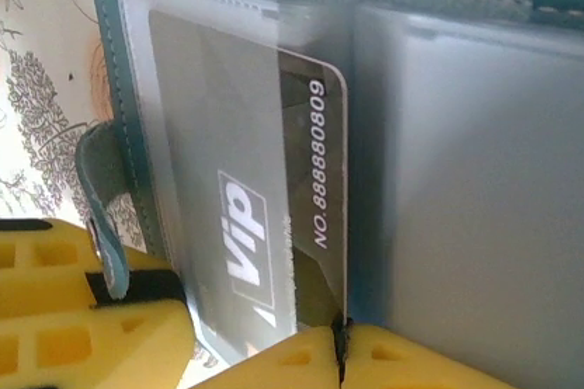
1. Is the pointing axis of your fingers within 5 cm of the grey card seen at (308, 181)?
Yep
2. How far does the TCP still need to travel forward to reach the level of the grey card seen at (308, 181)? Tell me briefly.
The axial distance from the jaws to the grey card seen at (308, 181) is 5 mm.
